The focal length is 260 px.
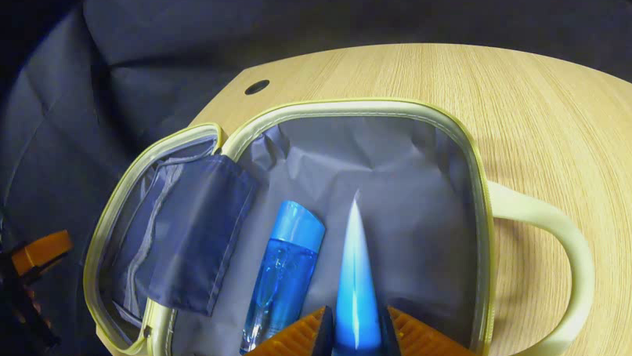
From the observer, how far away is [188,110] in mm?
700

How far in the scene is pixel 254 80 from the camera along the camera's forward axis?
0.51 metres

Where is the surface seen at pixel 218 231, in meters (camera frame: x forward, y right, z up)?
(0.193, -0.081, -0.047)

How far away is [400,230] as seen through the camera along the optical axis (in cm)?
17.6

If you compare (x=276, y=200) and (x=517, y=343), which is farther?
(x=276, y=200)

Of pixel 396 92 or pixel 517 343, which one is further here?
pixel 396 92

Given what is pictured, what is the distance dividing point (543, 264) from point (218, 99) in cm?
62.6

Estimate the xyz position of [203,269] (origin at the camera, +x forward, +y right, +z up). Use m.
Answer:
(0.171, -0.091, -0.076)

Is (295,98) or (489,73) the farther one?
(295,98)

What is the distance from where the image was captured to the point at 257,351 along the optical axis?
86mm

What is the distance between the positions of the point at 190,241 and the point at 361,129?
6.69 inches

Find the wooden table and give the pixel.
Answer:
(601, 173)

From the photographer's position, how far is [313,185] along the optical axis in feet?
0.78

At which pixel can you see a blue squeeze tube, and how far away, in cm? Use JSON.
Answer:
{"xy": [355, 283], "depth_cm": 13.9}

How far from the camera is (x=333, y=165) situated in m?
0.24

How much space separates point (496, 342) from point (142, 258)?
1.141ft

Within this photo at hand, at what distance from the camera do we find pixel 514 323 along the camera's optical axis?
104 mm

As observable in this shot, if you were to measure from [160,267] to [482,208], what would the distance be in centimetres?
21.9

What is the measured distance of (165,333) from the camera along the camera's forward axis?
12.9 centimetres
